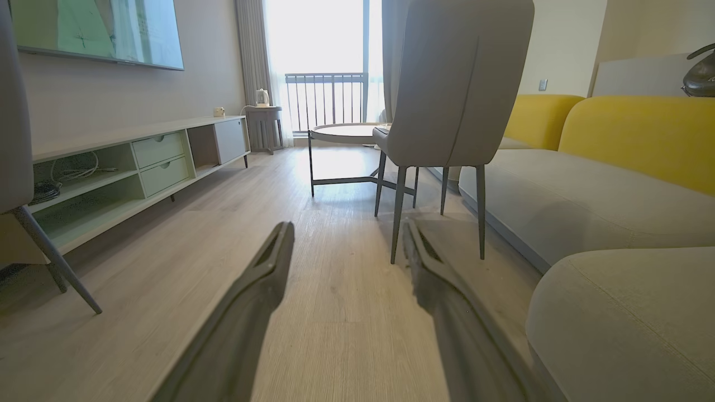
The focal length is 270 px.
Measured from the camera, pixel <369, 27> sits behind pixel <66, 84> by 2.5 m.
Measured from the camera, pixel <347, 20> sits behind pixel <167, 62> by 1.8 m.
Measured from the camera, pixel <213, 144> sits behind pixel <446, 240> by 0.8 m.
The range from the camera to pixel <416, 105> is 0.9 m.
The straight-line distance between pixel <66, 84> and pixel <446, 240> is 2.1 m.
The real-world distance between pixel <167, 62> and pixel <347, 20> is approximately 2.6 m.
